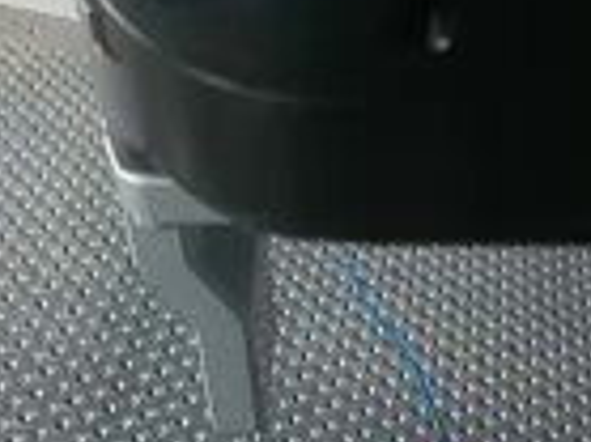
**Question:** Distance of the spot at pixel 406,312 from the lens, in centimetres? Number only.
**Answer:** 82.9

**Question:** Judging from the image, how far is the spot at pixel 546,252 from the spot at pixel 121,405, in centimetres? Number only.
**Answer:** 35.1

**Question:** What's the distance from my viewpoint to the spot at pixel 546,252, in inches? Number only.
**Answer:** 36.1

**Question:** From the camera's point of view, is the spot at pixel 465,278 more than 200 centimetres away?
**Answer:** no

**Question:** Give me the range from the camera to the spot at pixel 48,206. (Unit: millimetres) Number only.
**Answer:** 870

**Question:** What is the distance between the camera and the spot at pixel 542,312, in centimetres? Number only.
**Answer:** 85.2

